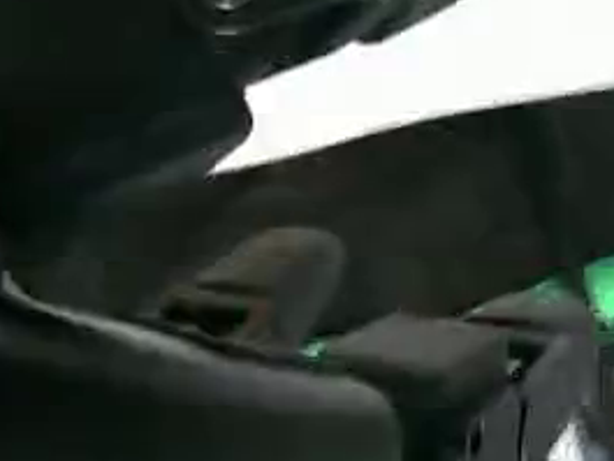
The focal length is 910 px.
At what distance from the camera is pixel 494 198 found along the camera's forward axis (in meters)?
0.81

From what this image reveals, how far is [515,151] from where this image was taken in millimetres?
819

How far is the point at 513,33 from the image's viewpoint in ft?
1.47

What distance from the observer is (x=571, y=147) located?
2.717 ft

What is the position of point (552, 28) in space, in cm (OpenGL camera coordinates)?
(12.6, 10.4, -45.1)

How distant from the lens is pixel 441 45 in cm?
44.4

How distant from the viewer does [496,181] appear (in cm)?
81.3

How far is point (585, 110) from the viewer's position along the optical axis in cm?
83.7

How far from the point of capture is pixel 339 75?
1.494ft

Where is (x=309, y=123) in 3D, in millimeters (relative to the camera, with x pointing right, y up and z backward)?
(2, 60, -511)

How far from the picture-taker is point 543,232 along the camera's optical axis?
793 mm
